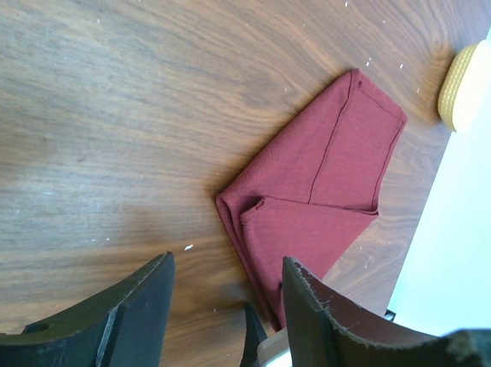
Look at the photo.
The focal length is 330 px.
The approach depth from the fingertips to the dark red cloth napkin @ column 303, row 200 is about 17.8 cm.
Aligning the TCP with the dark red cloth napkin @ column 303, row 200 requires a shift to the right.
